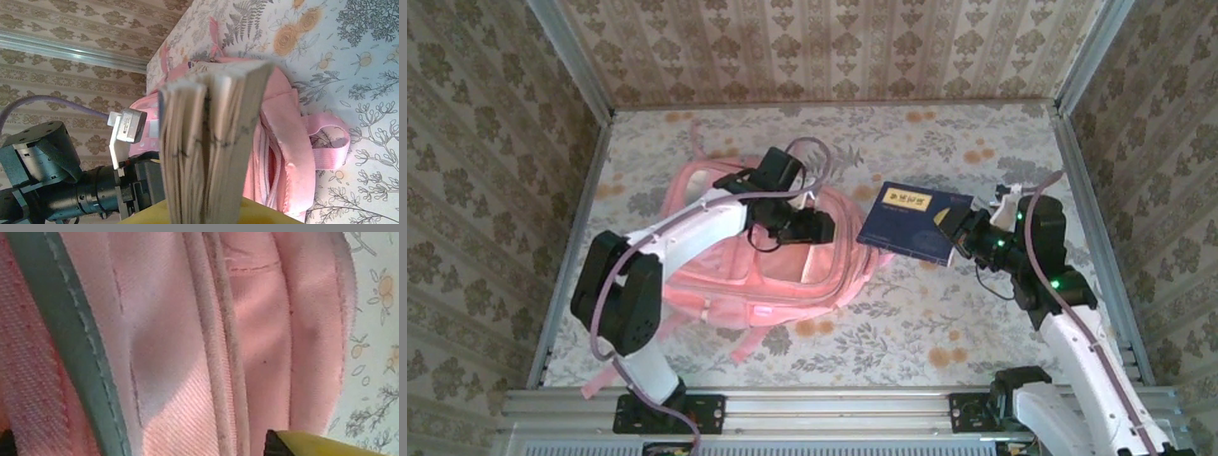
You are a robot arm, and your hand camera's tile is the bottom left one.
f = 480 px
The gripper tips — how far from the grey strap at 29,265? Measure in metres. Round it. Approximately 0.04 m
